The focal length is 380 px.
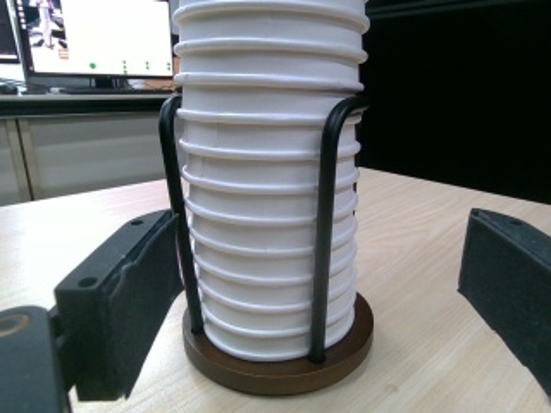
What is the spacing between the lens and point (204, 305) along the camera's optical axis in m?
0.19

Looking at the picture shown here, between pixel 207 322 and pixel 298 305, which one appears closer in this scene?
pixel 298 305

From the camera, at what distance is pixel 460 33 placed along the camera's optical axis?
2.519 feet

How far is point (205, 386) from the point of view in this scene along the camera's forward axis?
179 mm

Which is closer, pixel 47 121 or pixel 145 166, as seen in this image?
pixel 47 121

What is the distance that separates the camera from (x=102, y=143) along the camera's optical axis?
4.577ft

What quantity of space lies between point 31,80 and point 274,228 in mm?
1720

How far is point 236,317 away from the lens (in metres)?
0.17

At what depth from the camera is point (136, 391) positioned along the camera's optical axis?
0.18 m

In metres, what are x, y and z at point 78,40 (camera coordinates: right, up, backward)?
(-0.808, 0.682, -1.538)

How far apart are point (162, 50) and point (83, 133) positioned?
62.0 cm

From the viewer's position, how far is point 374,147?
1006 mm

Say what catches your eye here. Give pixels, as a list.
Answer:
- wire uprights (322,233)

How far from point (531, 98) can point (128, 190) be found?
724 millimetres

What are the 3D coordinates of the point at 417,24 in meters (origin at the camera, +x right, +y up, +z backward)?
(0.323, 0.413, -0.838)

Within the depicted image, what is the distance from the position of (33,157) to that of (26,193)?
12.7 cm

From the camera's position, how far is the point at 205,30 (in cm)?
14.4

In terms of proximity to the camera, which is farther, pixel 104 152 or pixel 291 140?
pixel 104 152
